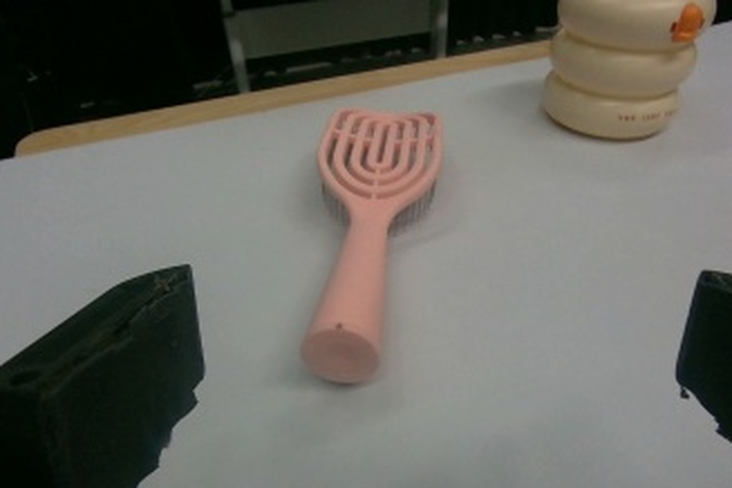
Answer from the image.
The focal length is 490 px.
Determine whether the brush handle seen at column 343, row 341 is narrower than 10 mm. (yes/no) no
the depth at the brush handle seen at column 343, row 341 (millimeters)? Tell me briefly. 179 mm from the camera.
How far are the brush handle seen at column 343, row 341 and the pink hairbrush seen at column 379, row 151 from each other (millimeters)? Tell me briefly. Somewhere around 144 mm.
